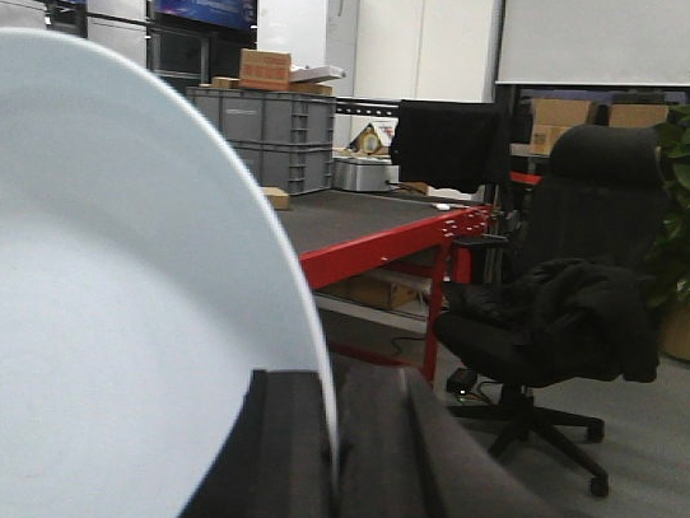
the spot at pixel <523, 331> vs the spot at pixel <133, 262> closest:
The spot at pixel <133, 262>
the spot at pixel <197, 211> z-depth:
137 millimetres
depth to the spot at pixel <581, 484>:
1662 millimetres
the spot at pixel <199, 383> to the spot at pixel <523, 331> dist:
1546 millimetres
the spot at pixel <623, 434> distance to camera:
2023 millimetres
